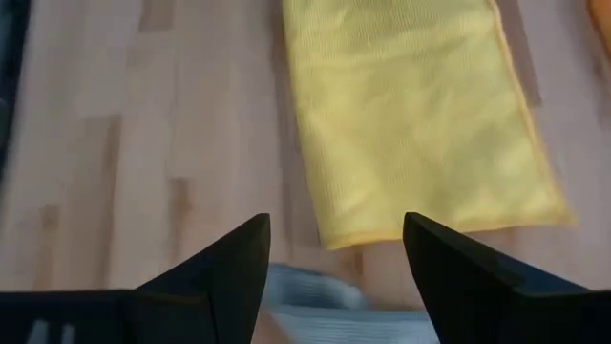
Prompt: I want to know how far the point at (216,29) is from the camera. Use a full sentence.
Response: The depth of the point at (216,29) is 24.9 cm.

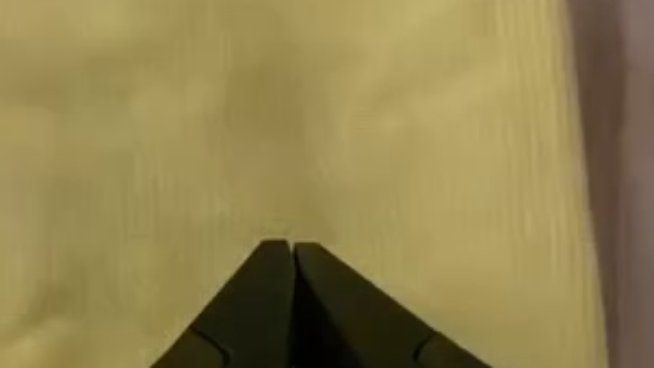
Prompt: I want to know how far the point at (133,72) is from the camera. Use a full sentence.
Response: The depth of the point at (133,72) is 13.5 cm.

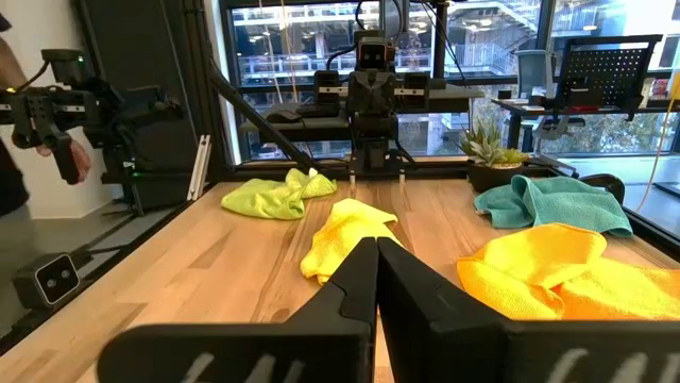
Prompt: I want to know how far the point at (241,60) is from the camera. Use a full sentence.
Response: The depth of the point at (241,60) is 372.3 cm.

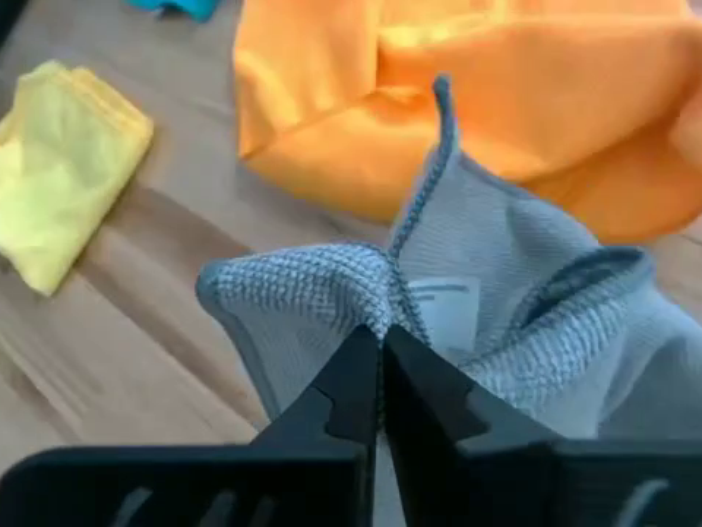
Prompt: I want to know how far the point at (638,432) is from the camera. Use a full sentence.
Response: The depth of the point at (638,432) is 18.3 cm.

